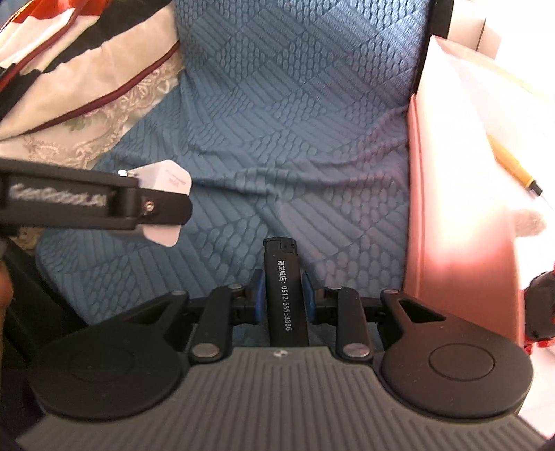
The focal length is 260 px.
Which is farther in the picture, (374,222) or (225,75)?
(225,75)

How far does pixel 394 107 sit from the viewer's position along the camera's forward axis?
28.9cm

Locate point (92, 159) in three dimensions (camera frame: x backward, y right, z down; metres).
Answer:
(-0.260, -0.247, -0.075)

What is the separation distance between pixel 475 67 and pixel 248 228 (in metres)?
0.305

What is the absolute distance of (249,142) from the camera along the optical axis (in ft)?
0.960

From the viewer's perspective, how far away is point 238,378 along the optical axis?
1.86 inches

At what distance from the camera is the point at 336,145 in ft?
0.923

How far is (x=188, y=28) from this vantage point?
28.9 centimetres

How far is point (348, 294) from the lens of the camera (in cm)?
9.0

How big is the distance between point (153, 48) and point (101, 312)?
35.7 centimetres

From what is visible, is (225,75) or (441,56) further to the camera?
(225,75)

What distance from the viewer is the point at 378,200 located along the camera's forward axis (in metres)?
0.235

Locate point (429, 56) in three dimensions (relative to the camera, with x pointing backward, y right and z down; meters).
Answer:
(-0.200, 0.158, -0.172)

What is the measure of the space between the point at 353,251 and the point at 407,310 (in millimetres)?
132

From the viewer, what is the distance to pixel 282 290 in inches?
5.07

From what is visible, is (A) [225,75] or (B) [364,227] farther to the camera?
(A) [225,75]

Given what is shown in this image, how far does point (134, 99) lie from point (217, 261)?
0.891 feet

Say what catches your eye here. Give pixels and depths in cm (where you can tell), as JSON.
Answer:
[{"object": "black lighter", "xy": [284, 291], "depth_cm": 12.8}, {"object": "pink box", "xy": [457, 222]}, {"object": "white block", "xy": [166, 184]}, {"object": "cushion", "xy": [295, 115], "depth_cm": 31.6}, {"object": "orange pen", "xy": [513, 166]}]
